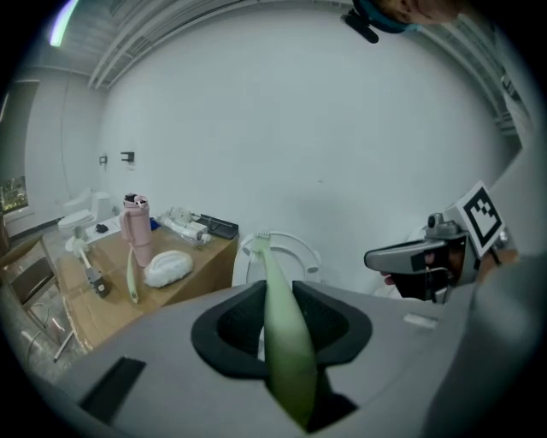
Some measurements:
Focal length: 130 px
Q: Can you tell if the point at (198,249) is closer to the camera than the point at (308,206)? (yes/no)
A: Yes
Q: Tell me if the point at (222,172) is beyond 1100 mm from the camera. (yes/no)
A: No
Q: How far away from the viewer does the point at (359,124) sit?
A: About 509 mm
